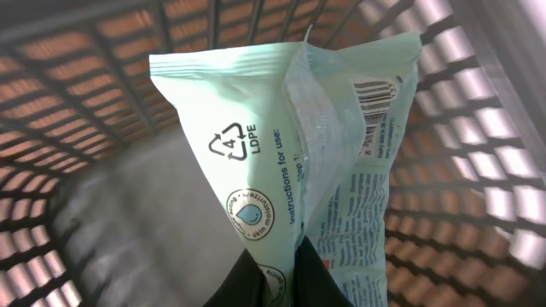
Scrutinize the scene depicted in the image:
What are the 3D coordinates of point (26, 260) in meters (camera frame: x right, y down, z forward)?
(-0.238, 0.102, 0.263)

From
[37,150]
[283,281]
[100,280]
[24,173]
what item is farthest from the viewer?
[100,280]

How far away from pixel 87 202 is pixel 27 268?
77 millimetres

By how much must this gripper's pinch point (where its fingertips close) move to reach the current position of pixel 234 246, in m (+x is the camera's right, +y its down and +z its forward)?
(-0.050, 0.081, 0.249)

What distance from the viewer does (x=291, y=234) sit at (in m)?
0.071

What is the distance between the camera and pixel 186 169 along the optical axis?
1.133 ft

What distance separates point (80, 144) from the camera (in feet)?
0.868

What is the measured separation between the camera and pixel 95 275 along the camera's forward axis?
0.301 meters

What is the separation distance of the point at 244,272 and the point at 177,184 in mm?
294

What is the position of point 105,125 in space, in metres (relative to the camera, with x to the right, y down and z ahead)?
(-0.156, -0.026, 0.254)

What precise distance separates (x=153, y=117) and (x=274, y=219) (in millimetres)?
254

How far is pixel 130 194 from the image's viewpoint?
12.74 inches

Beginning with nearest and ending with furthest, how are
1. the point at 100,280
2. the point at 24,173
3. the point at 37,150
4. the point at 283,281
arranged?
the point at 283,281, the point at 37,150, the point at 24,173, the point at 100,280

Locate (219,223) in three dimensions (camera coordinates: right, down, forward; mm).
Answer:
(-69, 86, 346)

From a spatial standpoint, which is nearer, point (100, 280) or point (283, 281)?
point (283, 281)

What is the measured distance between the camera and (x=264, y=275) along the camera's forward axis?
6.8 cm

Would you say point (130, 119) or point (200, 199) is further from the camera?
point (200, 199)

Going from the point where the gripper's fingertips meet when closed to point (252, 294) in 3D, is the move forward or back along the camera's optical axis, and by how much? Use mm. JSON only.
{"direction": "back", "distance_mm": 35}

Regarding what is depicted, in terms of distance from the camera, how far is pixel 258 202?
0.229ft

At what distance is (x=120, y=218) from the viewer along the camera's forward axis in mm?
317

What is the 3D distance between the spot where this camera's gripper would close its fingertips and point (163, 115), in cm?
23.8

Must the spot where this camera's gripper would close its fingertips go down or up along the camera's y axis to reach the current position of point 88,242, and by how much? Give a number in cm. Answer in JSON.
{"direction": "down", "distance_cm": 6.5}

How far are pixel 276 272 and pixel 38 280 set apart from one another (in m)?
0.314

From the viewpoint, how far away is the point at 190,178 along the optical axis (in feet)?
1.133

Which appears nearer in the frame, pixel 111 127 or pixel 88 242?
pixel 111 127

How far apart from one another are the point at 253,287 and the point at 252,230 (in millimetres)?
13

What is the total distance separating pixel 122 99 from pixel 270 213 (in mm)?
211
